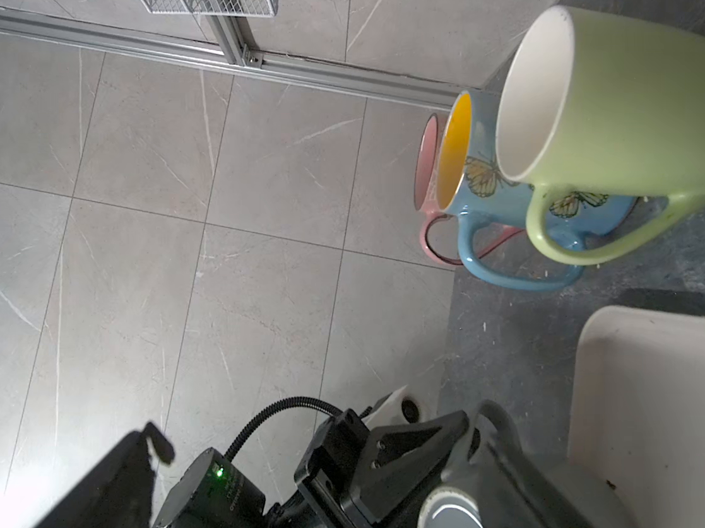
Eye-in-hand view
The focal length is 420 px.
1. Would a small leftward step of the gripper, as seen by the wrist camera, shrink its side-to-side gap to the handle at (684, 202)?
no
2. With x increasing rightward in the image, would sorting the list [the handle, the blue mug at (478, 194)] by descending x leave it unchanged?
yes
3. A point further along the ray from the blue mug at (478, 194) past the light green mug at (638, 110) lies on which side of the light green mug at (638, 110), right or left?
right
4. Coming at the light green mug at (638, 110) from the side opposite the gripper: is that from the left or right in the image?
right
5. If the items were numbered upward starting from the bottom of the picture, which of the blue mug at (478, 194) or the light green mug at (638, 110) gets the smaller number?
the blue mug
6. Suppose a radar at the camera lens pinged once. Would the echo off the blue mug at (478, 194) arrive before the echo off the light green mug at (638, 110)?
no
